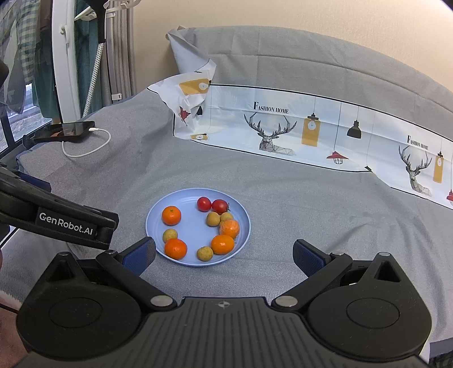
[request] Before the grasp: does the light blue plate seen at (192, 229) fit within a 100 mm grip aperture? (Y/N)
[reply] N
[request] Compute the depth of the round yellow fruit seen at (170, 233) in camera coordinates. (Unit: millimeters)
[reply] 356 mm or so.
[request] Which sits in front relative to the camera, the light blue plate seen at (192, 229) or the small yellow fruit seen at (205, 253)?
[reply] The small yellow fruit is the nearer one.
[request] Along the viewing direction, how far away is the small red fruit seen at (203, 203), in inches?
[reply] About 16.7 in.
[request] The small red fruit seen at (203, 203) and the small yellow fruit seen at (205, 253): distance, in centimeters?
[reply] Close to 12.0 cm.
